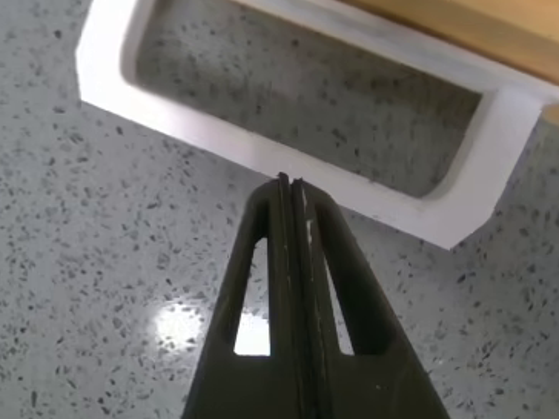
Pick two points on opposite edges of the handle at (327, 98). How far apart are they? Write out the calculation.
True size ≈ 14.5 cm
Opposite edges: (91, 6), (511, 171)
Size in pixels = √((511 - 91)² + (171 - 6)²) = 451 px
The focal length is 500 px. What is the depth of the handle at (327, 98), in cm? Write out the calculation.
Depth = focal length · true size / size in pixels = 500 · 14.5 / 451 = 16.1 cm
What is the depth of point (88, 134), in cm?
21.3
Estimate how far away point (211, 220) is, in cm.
21.1
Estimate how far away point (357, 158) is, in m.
0.20
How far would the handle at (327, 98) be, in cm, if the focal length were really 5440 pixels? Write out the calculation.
Depth = focal length · true size / size in pixels = 5440 · 14.5 / 451 = 174.9 cm
